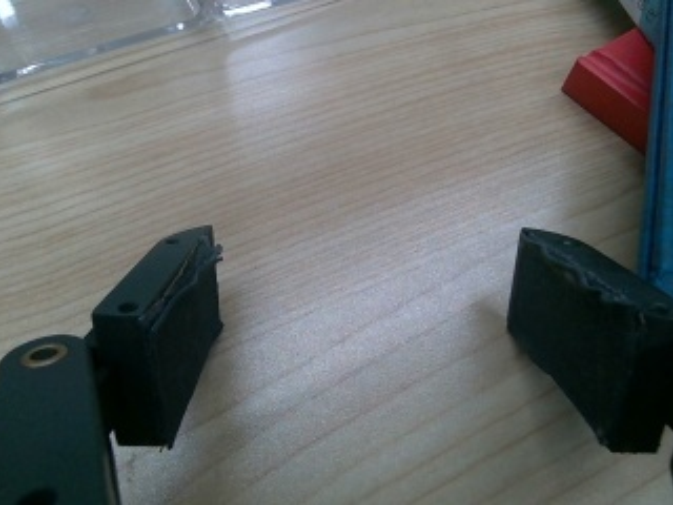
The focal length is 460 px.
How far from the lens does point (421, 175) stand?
0.404 ft

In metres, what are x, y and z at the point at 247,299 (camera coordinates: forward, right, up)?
(0.105, -0.021, -0.011)

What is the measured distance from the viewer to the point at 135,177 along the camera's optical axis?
0.120 metres

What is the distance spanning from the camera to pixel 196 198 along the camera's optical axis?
0.117 meters

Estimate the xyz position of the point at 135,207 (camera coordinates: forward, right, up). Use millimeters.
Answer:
(116, -52, 12)

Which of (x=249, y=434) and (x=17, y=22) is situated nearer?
(x=249, y=434)

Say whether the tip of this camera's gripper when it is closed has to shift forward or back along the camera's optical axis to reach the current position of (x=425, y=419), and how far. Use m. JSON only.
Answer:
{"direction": "back", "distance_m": 0.019}

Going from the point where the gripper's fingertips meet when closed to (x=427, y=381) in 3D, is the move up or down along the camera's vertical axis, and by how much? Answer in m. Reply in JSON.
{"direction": "down", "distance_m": 0.021}

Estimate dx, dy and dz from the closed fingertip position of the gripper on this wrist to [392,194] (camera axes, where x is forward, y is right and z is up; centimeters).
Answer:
(0.7, 0.9, 2.2)

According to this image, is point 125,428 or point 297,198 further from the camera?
point 297,198

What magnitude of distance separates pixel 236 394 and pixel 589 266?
0.070 metres

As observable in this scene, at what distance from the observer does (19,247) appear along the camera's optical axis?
10.9 centimetres

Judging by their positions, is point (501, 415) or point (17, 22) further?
point (17, 22)

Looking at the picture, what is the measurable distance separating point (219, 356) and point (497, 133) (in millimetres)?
96

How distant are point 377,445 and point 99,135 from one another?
11.1 centimetres

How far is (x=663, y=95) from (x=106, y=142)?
140 millimetres

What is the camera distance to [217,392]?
0.095 m

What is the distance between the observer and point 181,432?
9.1 centimetres

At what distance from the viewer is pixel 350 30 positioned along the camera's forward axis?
0.151m

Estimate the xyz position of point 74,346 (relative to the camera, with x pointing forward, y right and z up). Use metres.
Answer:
(0.064, -0.038, -0.014)

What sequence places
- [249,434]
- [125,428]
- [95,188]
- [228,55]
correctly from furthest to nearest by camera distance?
[228,55] → [95,188] → [249,434] → [125,428]

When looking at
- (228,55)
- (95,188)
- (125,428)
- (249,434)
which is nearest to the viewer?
(125,428)

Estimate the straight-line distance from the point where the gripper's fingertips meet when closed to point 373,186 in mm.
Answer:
26

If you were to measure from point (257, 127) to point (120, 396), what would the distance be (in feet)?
0.285

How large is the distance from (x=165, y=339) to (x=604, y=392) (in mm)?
66

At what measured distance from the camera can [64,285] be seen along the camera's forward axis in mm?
105

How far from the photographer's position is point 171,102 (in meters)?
0.134
